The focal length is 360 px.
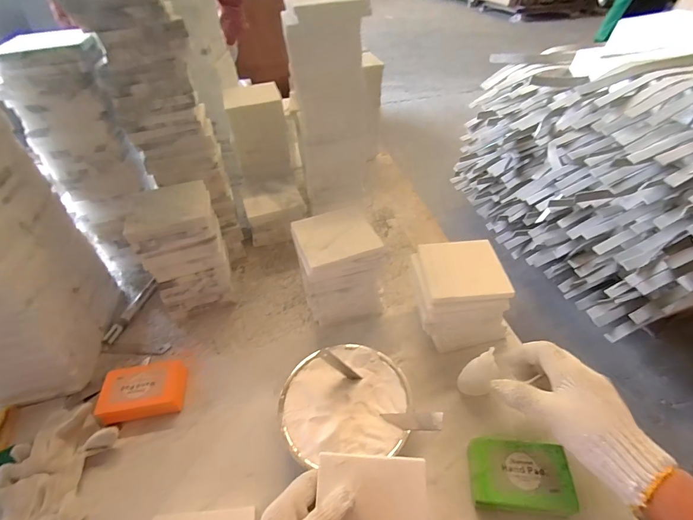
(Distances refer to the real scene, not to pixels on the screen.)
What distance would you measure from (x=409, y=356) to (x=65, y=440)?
431 millimetres

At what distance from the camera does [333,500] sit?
31.9 centimetres

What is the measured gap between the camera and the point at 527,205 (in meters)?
1.57

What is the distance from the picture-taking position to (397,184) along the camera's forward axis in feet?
2.66

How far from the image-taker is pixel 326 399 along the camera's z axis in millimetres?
416

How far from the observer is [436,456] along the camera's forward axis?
394 mm

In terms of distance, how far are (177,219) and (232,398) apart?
0.24 m

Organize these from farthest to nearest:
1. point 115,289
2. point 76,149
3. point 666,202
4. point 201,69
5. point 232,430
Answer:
point 666,202 → point 201,69 → point 115,289 → point 76,149 → point 232,430

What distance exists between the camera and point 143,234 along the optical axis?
0.46 m

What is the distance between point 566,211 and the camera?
1.49 m

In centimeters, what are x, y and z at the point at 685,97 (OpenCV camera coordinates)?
(106.1, -50.9, 112.7)

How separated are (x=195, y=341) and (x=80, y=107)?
0.36 metres

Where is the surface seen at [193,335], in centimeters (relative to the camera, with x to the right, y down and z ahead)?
(-23.7, 11.8, 56.0)

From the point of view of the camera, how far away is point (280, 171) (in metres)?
0.72

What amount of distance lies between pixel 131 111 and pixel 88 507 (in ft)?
1.54

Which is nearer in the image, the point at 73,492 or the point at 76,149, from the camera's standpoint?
the point at 73,492

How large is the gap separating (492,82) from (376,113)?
3.964ft

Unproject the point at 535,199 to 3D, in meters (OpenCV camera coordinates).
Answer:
(0.808, -0.260, 1.542)

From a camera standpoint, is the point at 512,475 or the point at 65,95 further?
the point at 65,95

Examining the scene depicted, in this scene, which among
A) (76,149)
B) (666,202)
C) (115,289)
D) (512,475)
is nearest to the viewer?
(512,475)

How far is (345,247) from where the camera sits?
468 mm

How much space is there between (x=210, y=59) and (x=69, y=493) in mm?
720

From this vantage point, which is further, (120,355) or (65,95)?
(120,355)
